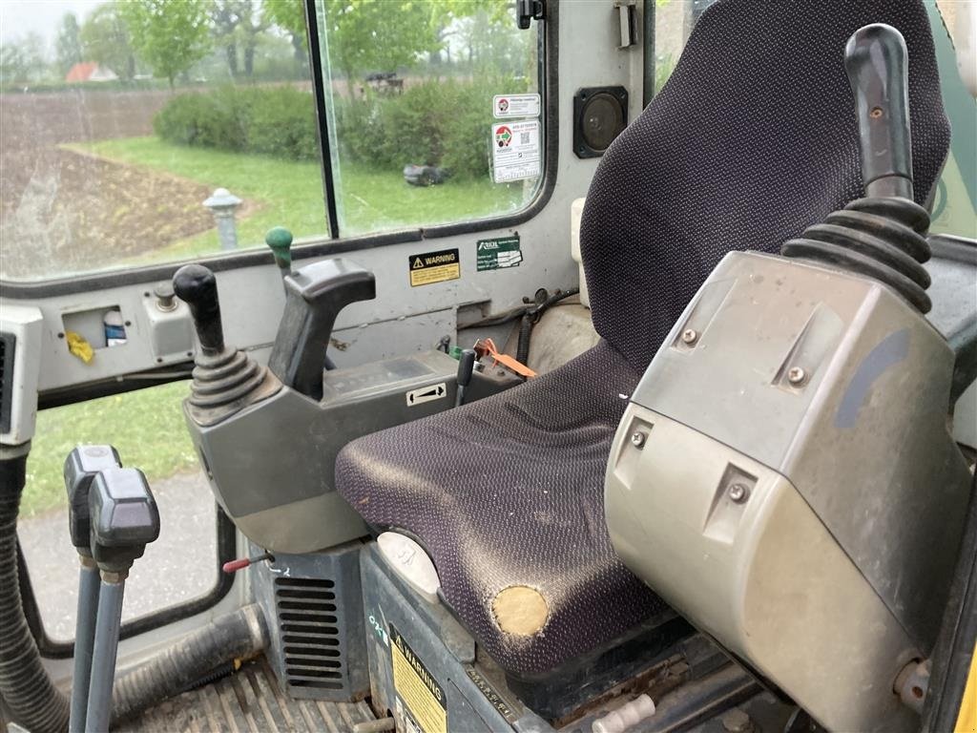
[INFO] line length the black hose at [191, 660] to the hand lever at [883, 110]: 1.16 meters
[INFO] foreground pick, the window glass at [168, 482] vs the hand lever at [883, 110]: the hand lever
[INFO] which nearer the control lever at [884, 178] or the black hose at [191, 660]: the control lever
